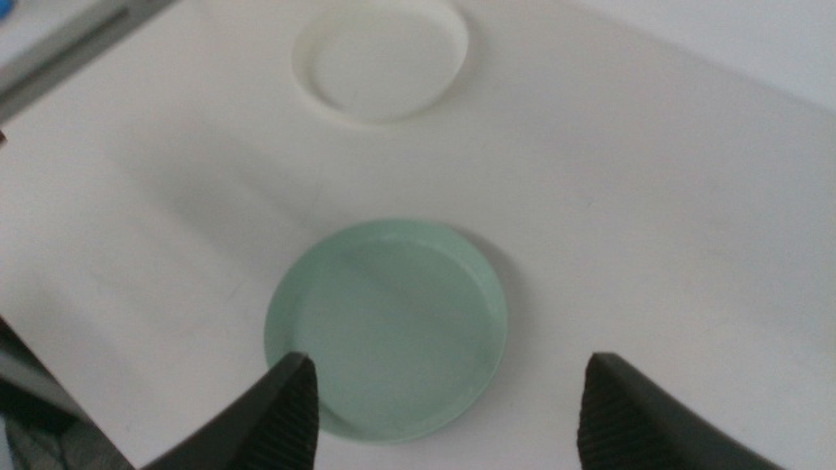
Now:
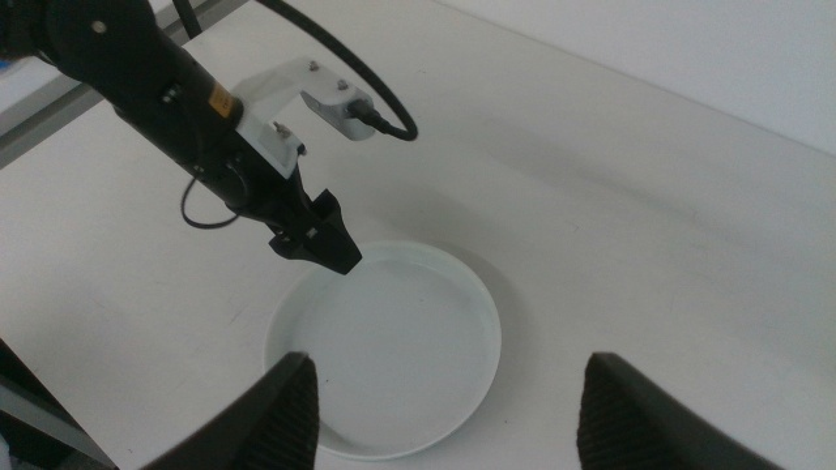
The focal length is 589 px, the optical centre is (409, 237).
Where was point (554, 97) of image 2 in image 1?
[567, 66]
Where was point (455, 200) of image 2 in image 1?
[461, 175]
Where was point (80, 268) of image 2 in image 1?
[75, 241]
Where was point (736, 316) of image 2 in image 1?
[751, 300]
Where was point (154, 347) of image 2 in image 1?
[152, 324]
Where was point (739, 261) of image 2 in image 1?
[757, 243]
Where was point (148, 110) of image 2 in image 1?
moved
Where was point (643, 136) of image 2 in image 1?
[659, 109]
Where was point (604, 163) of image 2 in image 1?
[617, 138]
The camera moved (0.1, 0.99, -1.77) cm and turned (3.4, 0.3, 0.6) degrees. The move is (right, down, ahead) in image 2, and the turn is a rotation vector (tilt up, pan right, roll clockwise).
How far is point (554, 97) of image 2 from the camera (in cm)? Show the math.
In image 1: (567, 66)
Lens distortion: small
Without the rotation = (567, 66) rotated by (-3.4, -0.3, -0.6) degrees = (560, 102)
Disparity in x = 560 - 554 = 6 px, too small to triangulate
Depth ≈ 63.4 cm
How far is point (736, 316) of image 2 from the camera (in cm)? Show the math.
In image 1: (751, 300)
Lens distortion: small
Without the rotation = (751, 300) rotated by (-3.4, -0.3, -0.6) degrees = (750, 332)
Disparity in y = 332 - 316 = 16 px
Pixels from centre = 332 - 237 = 95 px
Depth = (focal length · move down - pixels from centre · move ahead) / disparity = (589 · 0.99 - 95 · (-1.77)) / 16 = (583.11 - (-168.15)) / 16 = 751.26 / 16 = 47.0 cm
